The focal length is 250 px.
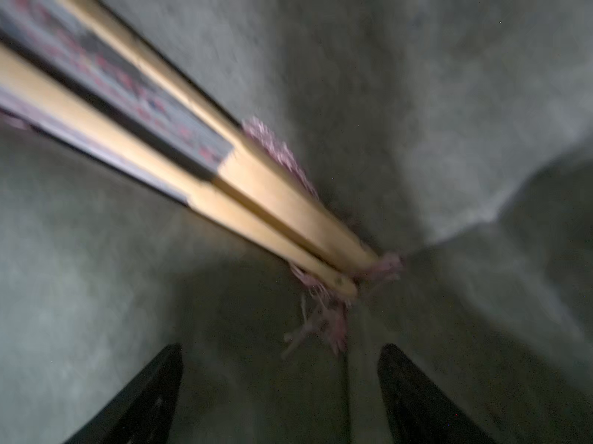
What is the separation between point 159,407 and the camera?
7.8cm

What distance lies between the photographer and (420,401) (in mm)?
72

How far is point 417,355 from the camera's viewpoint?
0.536 ft

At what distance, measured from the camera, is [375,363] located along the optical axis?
0.167m

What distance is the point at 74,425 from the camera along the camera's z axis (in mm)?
95

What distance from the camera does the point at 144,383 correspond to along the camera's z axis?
0.070 m

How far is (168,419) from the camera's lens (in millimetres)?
84
